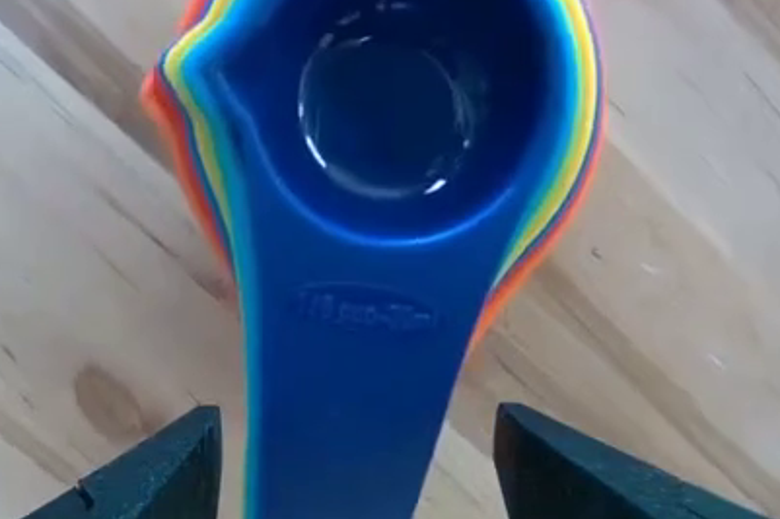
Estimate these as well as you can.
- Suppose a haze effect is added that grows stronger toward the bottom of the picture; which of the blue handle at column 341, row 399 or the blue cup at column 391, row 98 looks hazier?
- the blue handle
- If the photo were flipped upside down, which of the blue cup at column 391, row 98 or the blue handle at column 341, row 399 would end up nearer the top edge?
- the blue handle
